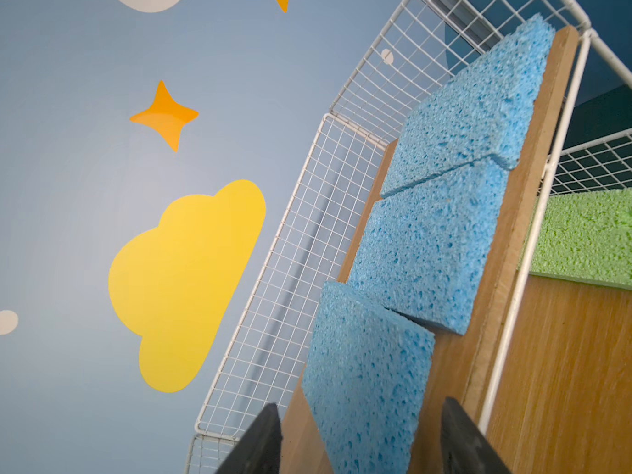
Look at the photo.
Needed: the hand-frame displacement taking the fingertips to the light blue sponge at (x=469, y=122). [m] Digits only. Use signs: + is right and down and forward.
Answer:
+0.064, -0.065, +0.116
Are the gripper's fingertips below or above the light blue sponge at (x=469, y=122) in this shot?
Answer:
below
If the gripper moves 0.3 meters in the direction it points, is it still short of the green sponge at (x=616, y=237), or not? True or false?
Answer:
false
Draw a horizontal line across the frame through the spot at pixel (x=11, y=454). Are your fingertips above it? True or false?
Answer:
true
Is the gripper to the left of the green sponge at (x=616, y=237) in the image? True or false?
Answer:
true
